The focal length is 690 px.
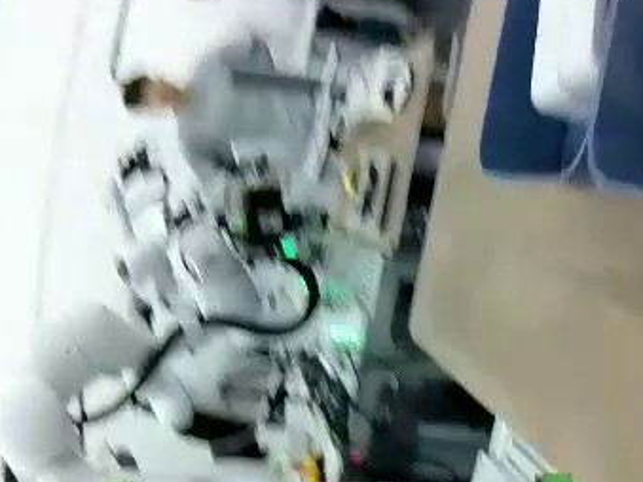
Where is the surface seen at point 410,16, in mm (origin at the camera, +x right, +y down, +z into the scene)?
(592, -1572, 4574)

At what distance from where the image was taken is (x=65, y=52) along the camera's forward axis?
439.4cm

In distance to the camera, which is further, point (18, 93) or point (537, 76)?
point (18, 93)

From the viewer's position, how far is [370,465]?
206.7 centimetres

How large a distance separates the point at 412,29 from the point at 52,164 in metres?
2.582

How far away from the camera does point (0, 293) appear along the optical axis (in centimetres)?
436.0

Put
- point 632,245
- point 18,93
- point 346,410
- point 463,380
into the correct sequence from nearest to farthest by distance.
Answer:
1. point 632,245
2. point 463,380
3. point 346,410
4. point 18,93

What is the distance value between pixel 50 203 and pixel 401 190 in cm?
329.3

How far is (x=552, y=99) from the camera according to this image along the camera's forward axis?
52.5 cm

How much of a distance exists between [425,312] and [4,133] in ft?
13.620

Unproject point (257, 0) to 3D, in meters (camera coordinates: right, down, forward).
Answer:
(-0.484, -1.722, 4.715)

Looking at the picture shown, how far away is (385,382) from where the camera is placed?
2.016 m

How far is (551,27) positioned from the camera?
0.530 m

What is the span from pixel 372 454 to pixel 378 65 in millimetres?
1232

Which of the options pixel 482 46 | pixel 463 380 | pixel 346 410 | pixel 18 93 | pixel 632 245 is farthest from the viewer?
pixel 18 93

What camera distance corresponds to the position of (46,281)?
14.594 ft

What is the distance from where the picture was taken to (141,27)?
4.526m

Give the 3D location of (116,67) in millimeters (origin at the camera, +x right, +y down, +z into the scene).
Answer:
(-1420, -1204, 4499)

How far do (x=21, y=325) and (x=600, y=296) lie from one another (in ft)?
14.874

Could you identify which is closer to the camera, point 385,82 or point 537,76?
point 537,76

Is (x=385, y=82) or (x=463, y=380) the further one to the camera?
(x=385, y=82)

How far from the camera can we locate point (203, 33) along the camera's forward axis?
4638 mm

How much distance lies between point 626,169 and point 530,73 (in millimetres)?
218
